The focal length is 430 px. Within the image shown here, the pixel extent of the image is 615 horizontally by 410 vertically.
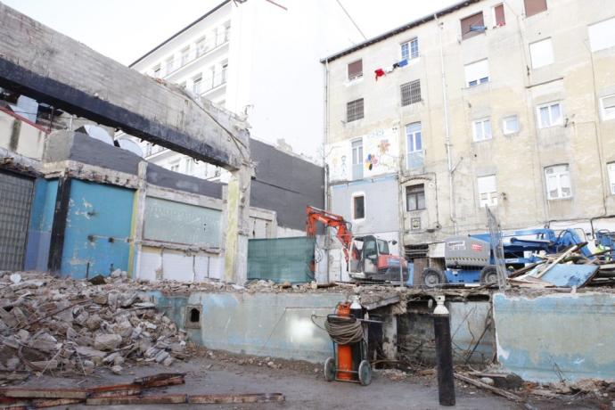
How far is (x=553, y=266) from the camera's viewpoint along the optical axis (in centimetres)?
830

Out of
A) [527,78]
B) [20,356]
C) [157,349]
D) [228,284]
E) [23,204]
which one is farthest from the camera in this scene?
[527,78]

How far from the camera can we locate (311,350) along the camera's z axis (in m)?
7.53

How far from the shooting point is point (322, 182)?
2778 centimetres

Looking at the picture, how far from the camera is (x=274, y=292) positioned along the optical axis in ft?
27.1

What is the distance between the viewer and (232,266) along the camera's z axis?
1160 centimetres

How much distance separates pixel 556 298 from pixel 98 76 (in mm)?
8887

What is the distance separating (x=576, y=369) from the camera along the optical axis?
19.7 feet

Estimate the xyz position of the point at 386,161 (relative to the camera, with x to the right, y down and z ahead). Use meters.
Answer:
(4.54, -2.49, 24.75)

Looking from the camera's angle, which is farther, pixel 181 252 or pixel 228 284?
pixel 181 252

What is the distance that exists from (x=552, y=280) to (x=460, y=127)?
53.2 feet

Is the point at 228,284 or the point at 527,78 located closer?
the point at 228,284

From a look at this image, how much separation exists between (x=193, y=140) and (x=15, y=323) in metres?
5.21

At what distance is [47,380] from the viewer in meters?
5.76

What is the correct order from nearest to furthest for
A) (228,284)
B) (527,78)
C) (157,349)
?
(157,349), (228,284), (527,78)

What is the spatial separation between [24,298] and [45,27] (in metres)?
4.92

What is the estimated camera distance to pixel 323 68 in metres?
29.5

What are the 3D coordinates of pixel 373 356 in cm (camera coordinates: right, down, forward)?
(116, 267, 759)

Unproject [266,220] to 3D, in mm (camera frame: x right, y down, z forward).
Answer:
(-2294, 863, 23781)

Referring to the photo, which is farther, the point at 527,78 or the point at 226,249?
the point at 527,78

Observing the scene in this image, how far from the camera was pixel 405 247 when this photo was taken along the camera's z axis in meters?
23.1

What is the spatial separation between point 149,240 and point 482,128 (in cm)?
1691

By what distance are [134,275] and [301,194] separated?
12212 millimetres
